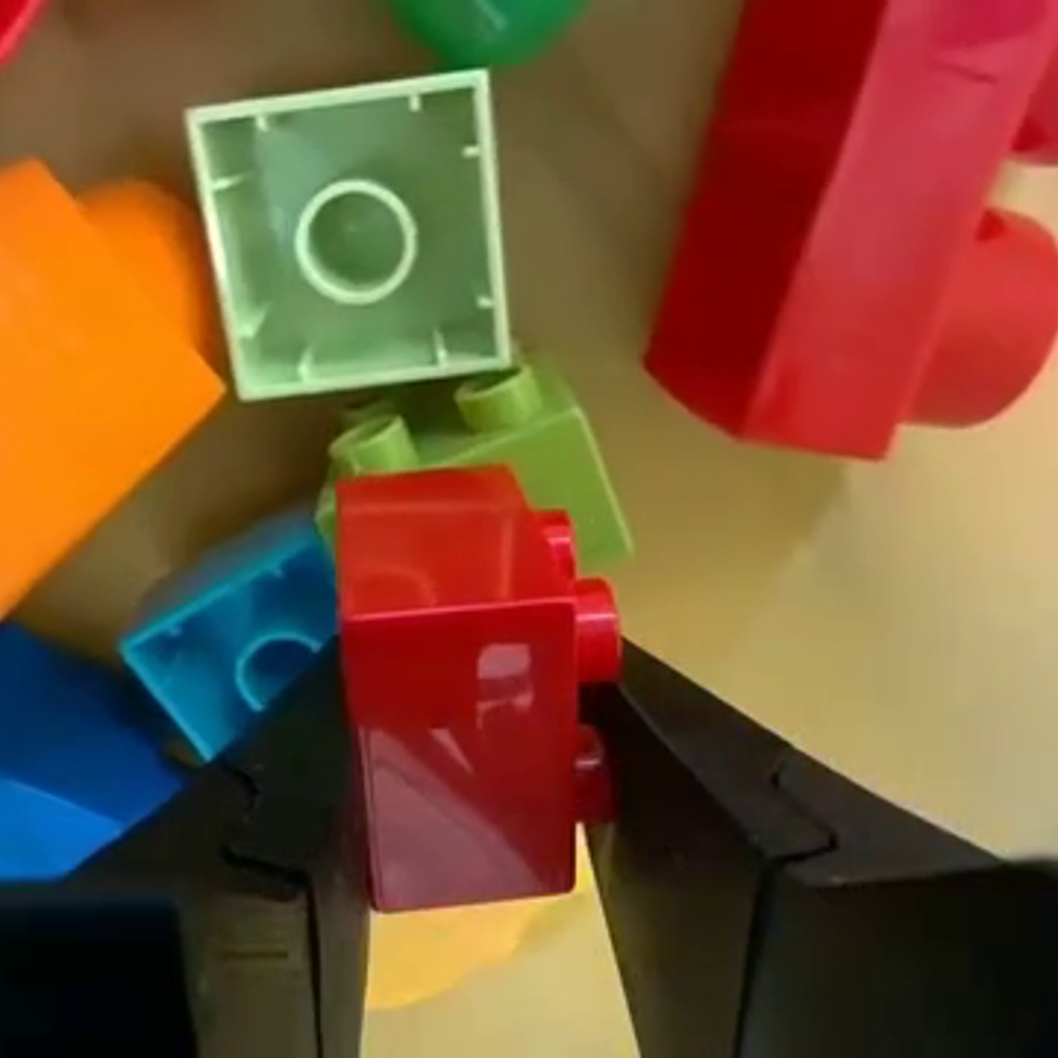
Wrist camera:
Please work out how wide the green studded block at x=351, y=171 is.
Approx. 31mm
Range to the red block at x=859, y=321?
Approx. 95mm
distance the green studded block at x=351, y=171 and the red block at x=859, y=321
Approx. 54mm
